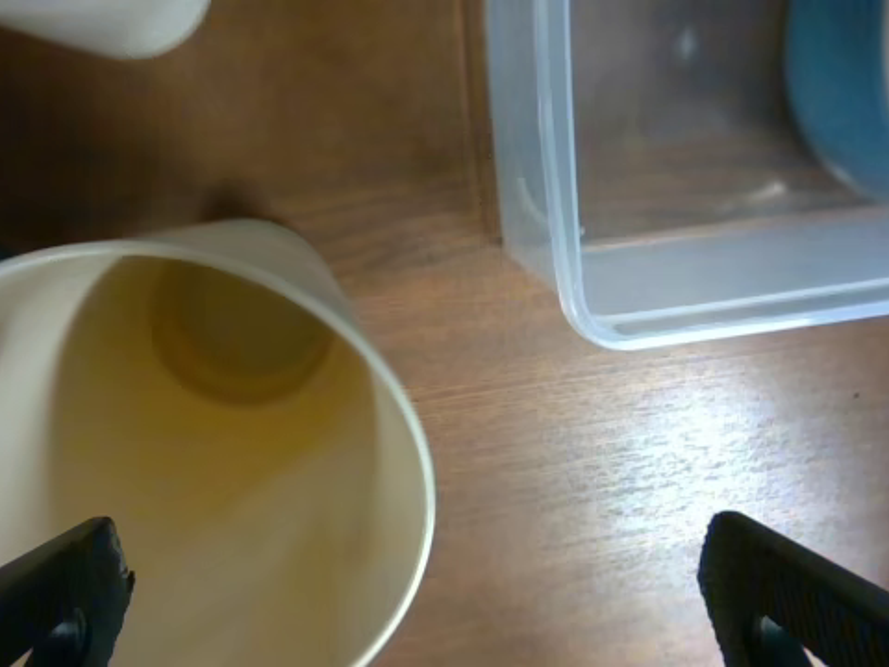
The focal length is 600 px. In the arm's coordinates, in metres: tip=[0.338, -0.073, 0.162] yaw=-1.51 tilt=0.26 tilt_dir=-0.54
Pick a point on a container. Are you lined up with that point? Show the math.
Container: at (684, 223)
Spot straight below the gripper: (358, 314)
Gap right in the picture ≈ 0.149 m
Gap up in the picture ≈ 0.041 m
Picture right, in the arm's axes = (cos(yaw), sin(yaw)) = (cos(-1.51), sin(-1.51)) = (0.061, -0.998)
Picture up, in the arm's axes = (-sin(yaw), cos(yaw)) = (0.998, 0.061)
Move = gap right × picture right + gap up × picture up = 0.149 × (0.061, -0.998) + 0.041 × (0.998, 0.061) = (0.050, -0.146) m
Goal = tip + move = (0.338, -0.073) + (0.050, -0.146) = (0.388, -0.219) m
Distance to move = √(0.050² + (-0.146)²) = 0.154 m
Lined up (within 0.02 m)? 0.154 ≥ 0.02, so no
